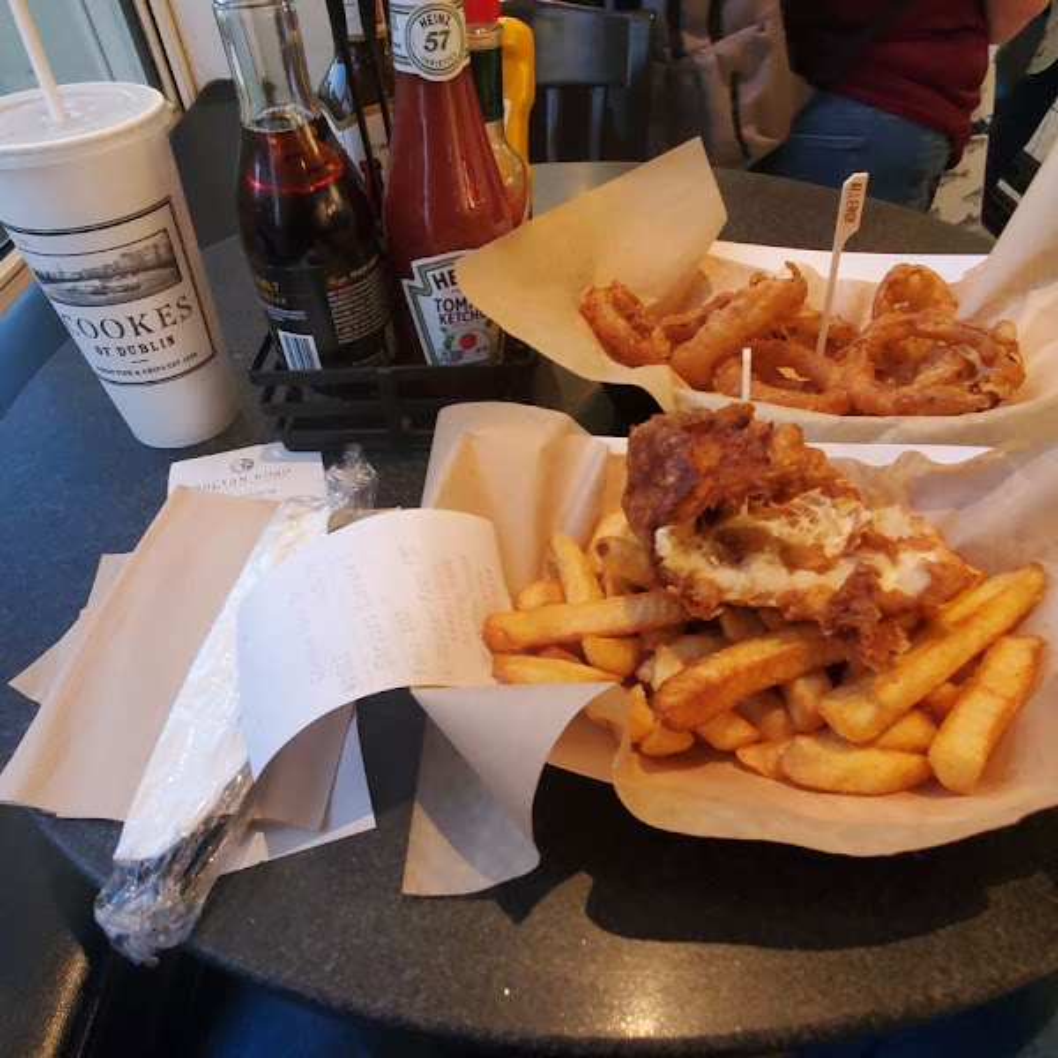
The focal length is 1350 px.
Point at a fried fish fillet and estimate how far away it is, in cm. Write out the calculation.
Location: (780, 531)
Opposite edges: (628, 457), (935, 605)
Apparent size = √((935 - 628)² + (605 - 457)²) = 341 px
Real size ≈ 12.7 cm
Depth = focal length · real size / apparent size = 1350 · 12.7 / 341 = 50.3 cm
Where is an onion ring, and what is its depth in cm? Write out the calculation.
Location: (928, 381)
Opposite edges: (849, 369), (1020, 364)
Apparent size = √((1020 - 849)² + (369 - 364)²) = 171 px
Real size ≈ 8.0 cm
Depth = focal length · real size / apparent size = 1350 · 8.0 / 171 = 63.2 cm
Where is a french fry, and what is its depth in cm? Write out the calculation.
Location: (930, 660)
Opposite edges: (834, 727), (1043, 579)
Apparent size = √((1043 - 834)² + (727 - 579)²) = 256 px
Real size ≈ 9.3 cm
Depth = focal length · real size / apparent size = 1350 · 9.3 / 256 = 49.0 cm
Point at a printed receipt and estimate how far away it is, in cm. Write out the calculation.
Location: (365, 619)
Opposite edges: (242, 693), (496, 545)
Apparent size = √((496 - 242)² + (693 - 545)²) = 294 px
Real size ≈ 11.1 cm
Depth = focal length · real size / apparent size = 1350 · 11.1 / 294 = 51.0 cm
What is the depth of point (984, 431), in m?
0.597
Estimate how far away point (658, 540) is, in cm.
50.1
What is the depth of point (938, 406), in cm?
61.3
